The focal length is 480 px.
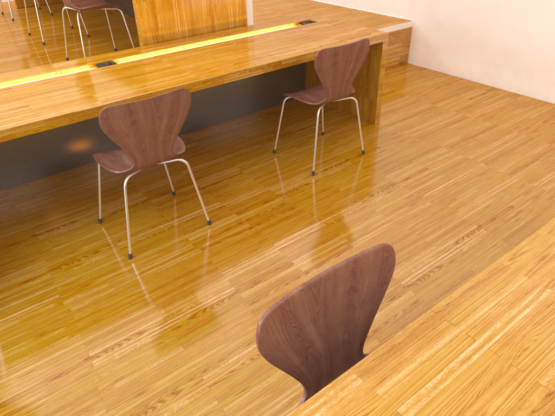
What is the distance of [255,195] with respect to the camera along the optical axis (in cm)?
256

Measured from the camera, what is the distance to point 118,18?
15.0 ft

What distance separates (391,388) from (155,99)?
56.3 inches

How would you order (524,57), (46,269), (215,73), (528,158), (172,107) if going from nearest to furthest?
(172,107), (46,269), (215,73), (528,158), (524,57)

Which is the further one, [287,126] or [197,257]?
[287,126]

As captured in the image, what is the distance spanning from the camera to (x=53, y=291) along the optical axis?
197 centimetres

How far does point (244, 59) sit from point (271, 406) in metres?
1.78

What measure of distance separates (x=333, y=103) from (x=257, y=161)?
984mm

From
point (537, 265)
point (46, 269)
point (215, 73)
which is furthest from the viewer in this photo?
point (215, 73)

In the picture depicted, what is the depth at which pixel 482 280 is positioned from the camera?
1.09m

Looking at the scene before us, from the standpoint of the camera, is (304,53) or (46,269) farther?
(304,53)

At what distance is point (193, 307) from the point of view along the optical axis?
1.88 metres

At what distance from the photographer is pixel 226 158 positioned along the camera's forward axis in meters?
2.92

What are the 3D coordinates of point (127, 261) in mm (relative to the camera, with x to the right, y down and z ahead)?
(-663, 235, 2120)

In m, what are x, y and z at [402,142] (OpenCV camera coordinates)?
(0.80, -0.42, 3.06)

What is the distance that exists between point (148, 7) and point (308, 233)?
1.64 meters

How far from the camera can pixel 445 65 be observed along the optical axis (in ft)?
13.7

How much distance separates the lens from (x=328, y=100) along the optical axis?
261 cm

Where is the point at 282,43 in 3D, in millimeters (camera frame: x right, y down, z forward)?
(30, -972, 2832)

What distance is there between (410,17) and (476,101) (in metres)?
1.14

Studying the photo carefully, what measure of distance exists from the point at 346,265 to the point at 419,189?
1697 mm

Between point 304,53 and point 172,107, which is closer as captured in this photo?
point 172,107

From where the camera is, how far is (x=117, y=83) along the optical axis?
228cm
